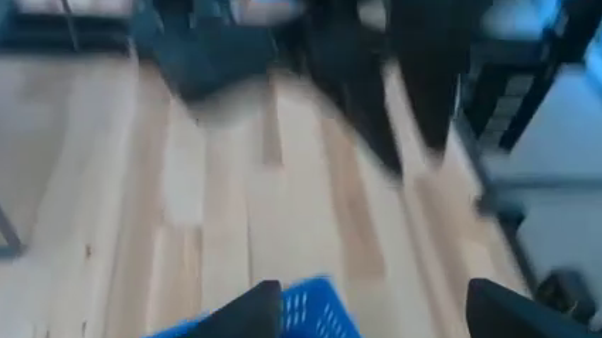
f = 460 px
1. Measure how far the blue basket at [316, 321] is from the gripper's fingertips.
About 0.284m straight-line.
